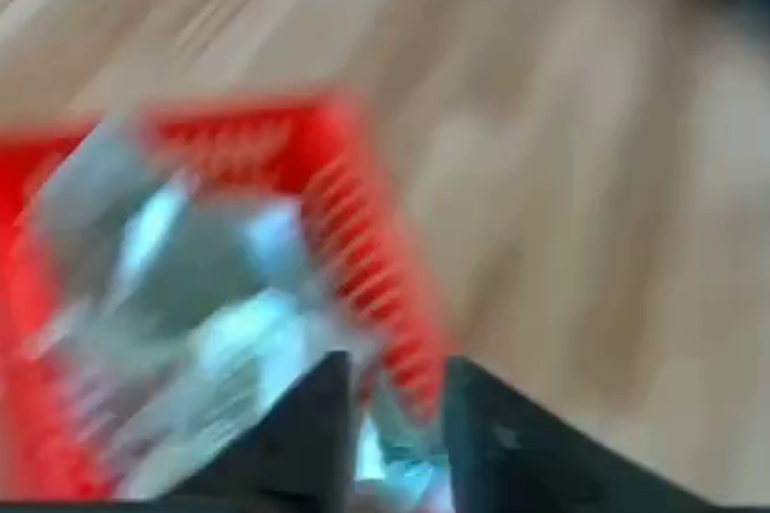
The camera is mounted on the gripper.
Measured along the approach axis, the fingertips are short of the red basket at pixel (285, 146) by 11.3 cm.
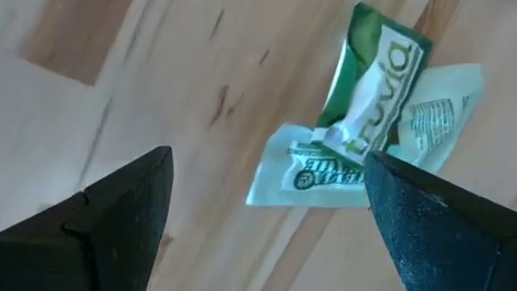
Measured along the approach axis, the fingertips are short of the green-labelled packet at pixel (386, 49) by 2.1 cm.
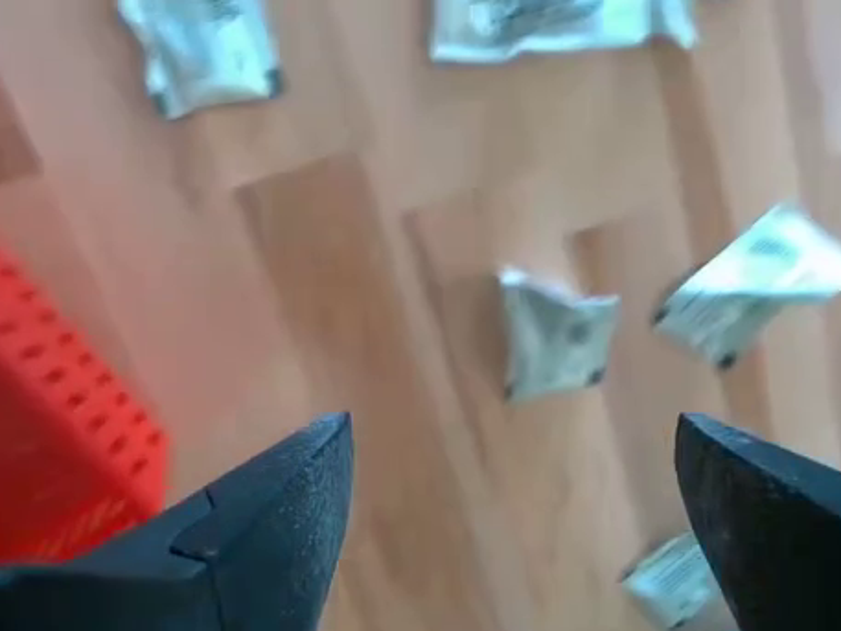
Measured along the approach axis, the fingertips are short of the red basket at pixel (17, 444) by 4.7 cm.
